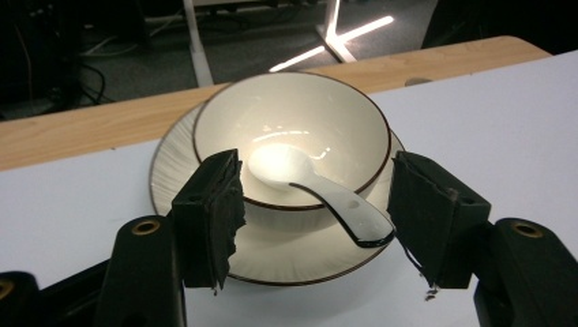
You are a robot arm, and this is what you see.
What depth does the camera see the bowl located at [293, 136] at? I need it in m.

0.222 meters

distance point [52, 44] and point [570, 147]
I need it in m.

1.563 meters

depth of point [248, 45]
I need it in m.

1.684 meters

